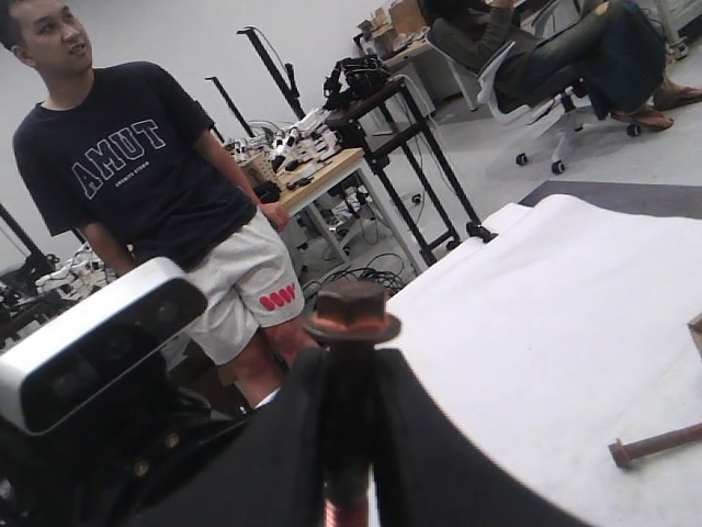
What's the length of the vector from the point at (663, 453) to the point at (123, 253)? Measure in m. A rough figure will do. Format: JSON -> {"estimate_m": 1.4}
Could you check if the point at (137, 36) is closer to the camera than 2 m? Format: JSON -> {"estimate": false}
What's the range from the camera to the point at (659, 41)? Measure in m. A rough figure will do. Format: JSON -> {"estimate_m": 2.3}
What is the distance between the camera and the loose bolt at (658, 443)? Measure in m. A rough figure will do. Format: JSON -> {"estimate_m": 0.4}
hey which is further back, the point at (145, 111) or the point at (640, 245)
Format: JSON -> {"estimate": "point at (145, 111)"}
Tell me the distance from the viewpoint to the point at (663, 453). Measure in m. A rough figure will do. Format: JSON -> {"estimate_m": 0.4}
